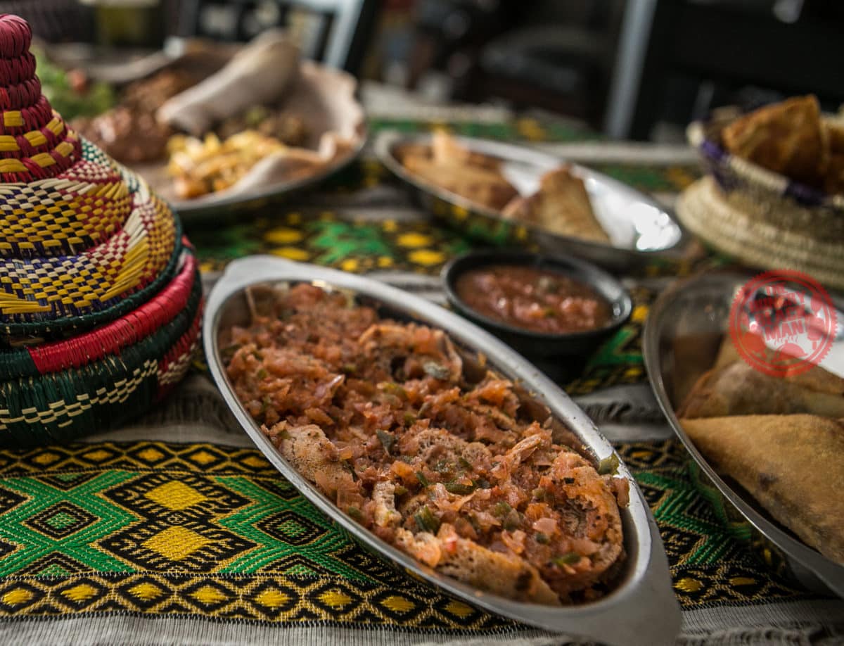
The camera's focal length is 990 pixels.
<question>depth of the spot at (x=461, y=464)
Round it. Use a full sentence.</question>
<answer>The camera sees the spot at (x=461, y=464) at a depth of 45 cm.</answer>
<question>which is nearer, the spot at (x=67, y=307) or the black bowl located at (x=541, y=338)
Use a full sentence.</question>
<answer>In the depth comparison of the spot at (x=67, y=307) and the black bowl located at (x=541, y=338), the closer one is the spot at (x=67, y=307).</answer>
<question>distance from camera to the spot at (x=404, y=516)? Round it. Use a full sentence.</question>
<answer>The estimated depth of the spot at (x=404, y=516) from the camera is 43 cm.</answer>
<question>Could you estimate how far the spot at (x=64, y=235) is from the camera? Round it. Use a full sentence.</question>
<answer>The estimated depth of the spot at (x=64, y=235) from the camera is 45 cm.</answer>
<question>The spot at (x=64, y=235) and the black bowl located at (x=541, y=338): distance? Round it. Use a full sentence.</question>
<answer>The real-world distance between the spot at (x=64, y=235) and the black bowl located at (x=541, y=338) is approximately 24 cm.</answer>
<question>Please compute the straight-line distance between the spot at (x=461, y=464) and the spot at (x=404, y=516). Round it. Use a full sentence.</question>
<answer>From the spot at (x=461, y=464) to the spot at (x=404, y=516) it is 4 cm.</answer>
